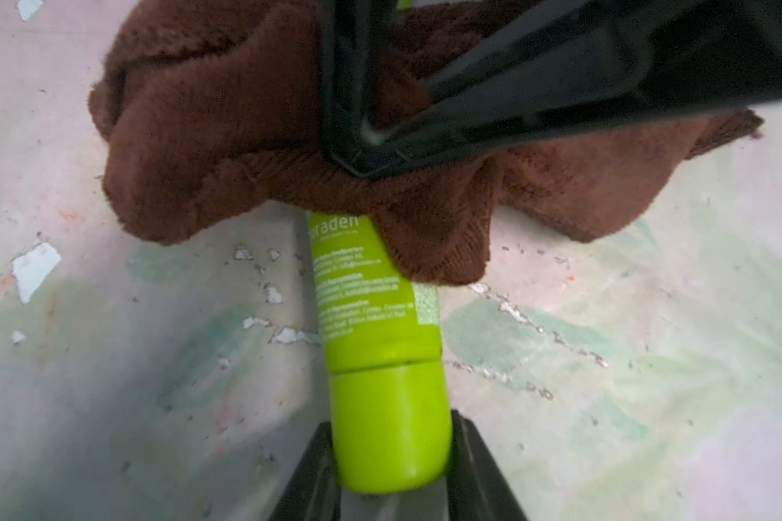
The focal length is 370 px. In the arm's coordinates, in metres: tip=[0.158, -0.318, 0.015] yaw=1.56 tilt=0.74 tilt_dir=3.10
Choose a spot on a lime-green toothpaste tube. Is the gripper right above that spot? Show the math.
Lime-green toothpaste tube: at (374, 298)
Where the gripper would land: (394, 420)
Offset right in the image ~ -0.005 m
Offset up in the image ~ 0.029 m
Image right, in the arm's axes = (cos(yaw), sin(yaw)) = (cos(1.56), sin(1.56)) = (0.011, 1.000)
Image up, in the arm's axes = (-sin(yaw), cos(yaw)) = (-1.000, 0.011)
Move = offset right * image right + offset up * image up = -0.005 * (0.011, 1.000) + 0.029 * (-1.000, 0.011) = (-0.029, -0.005) m
Goal = tip + move = (0.158, -0.318) + (-0.029, -0.005) = (0.129, -0.323) m
Length of the move = sqrt((-0.029)**2 + (-0.005)**2) = 0.029 m
Lined up (within 0.02 m)? 0.029 >= 0.02, so no
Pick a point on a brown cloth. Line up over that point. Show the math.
Brown cloth: at (220, 111)
Where the gripper would land: (394, 420)
Offset right in the image ~ -0.035 m
Offset up in the image ~ 0.062 m
Image right, in the arm's axes = (cos(yaw), sin(yaw)) = (cos(1.56), sin(1.56)) = (0.011, 1.000)
Image up, in the arm's axes = (-sin(yaw), cos(yaw)) = (-1.000, 0.011)
Move = offset right * image right + offset up * image up = -0.035 * (0.011, 1.000) + 0.062 * (-1.000, 0.011) = (-0.062, -0.034) m
Goal = tip + move = (0.158, -0.318) + (-0.062, -0.034) = (0.096, -0.352) m
Length of the move = sqrt((-0.062)**2 + (-0.034)**2) = 0.071 m
Already lined up (within 0.02 m)? 0.071 >= 0.02, so no
